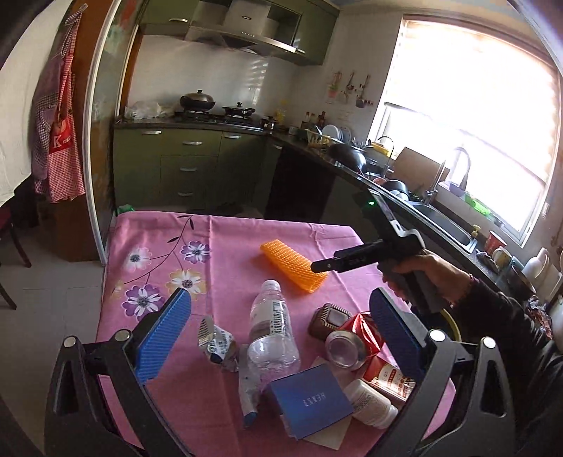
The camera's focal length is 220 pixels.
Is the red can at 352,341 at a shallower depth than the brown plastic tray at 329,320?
Yes.
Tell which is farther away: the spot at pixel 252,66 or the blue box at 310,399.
The spot at pixel 252,66.
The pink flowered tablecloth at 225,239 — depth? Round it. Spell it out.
Eighteen inches.
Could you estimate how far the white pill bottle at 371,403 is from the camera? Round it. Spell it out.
Seven inches.
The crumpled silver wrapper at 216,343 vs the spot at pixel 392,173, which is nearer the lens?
The crumpled silver wrapper at 216,343.
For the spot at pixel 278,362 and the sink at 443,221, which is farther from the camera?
The sink at 443,221.
